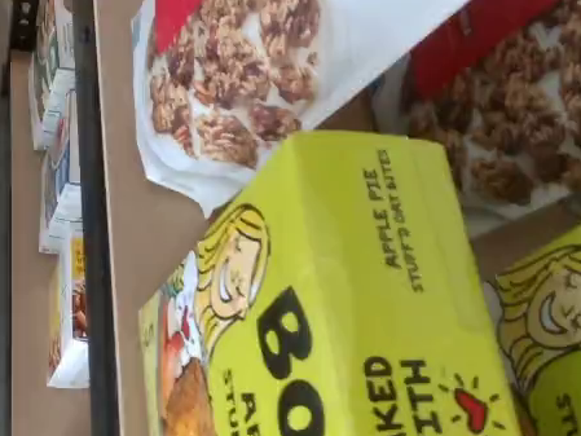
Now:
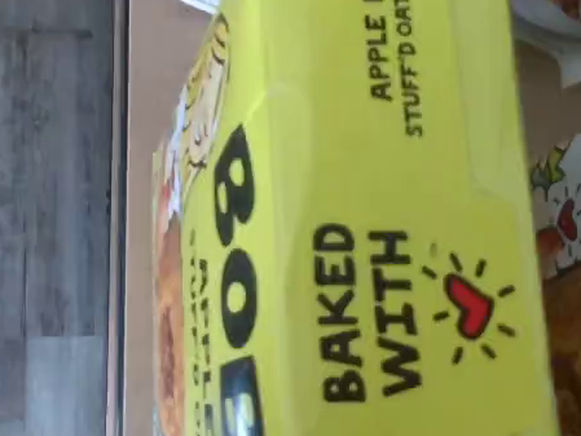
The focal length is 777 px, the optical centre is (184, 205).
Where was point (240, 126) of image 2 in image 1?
[289, 288]
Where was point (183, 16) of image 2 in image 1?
[152, 192]
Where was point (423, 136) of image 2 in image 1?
[423, 291]
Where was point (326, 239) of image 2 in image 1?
[372, 368]
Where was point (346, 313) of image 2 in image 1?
[394, 421]
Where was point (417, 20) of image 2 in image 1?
[406, 212]
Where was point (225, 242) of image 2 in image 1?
[280, 376]
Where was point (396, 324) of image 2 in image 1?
[428, 426]
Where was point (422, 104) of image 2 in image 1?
[419, 269]
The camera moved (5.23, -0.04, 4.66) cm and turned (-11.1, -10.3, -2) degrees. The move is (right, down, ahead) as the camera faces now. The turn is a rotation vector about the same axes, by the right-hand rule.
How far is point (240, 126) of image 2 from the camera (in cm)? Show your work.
Match in image 1: (289, 288)
Lens distortion: small
With the camera's turn undone = (289, 288) rotated by (11.1, 10.3, 2) degrees = (436, 143)
Shift in x = 436 - 240 = 196 px
Pixels from centre = 436 - 184 = 252 px
Depth = (focal length * move right - pixels from centre * move ahead) / shift = (777 * 5.23 - 252 * 4.66) / 196 = (4063.71 - 1174.32) / 196 = 2889.39 / 196 = 14.7 cm
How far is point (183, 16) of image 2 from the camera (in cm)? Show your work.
Match in image 1: (152, 192)
Lens distortion: small
With the camera's turn undone = (152, 192) rotated by (11.1, 10.3, 2) degrees = (297, 39)
Shift in x = 297 - 183 = 114 px
Pixels from centre = 297 - 184 = 113 px
Depth = (focal length * move right - pixels from centre * move ahead) / shift = (777 * 5.23 - 113 * 4.66) / 114 = (4063.71 - 526.58) / 114 = 3537.13 / 114 = 31.0 cm
